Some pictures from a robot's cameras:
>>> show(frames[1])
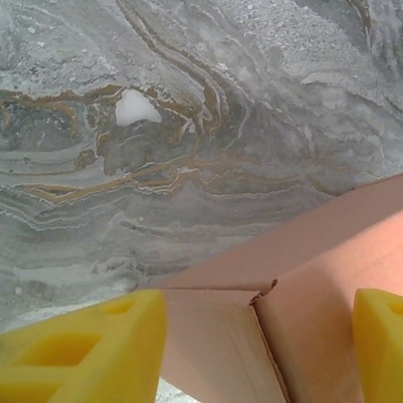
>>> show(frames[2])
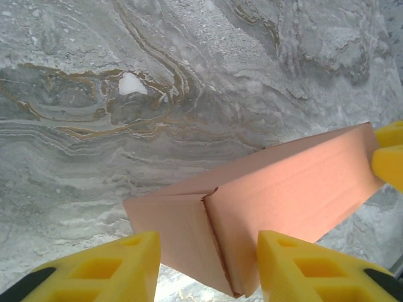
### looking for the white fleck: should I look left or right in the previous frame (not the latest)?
left

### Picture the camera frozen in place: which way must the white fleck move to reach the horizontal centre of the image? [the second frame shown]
right

